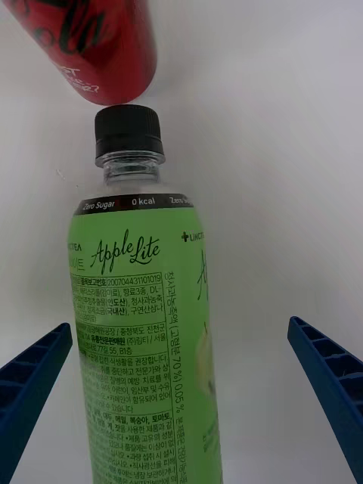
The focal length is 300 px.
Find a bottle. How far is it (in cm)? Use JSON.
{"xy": [144, 332], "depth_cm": 11.4}
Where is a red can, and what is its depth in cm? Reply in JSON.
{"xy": [91, 44], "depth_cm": 11.1}
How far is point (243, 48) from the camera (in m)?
0.167
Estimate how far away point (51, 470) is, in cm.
18.6
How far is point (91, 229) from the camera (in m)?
0.116
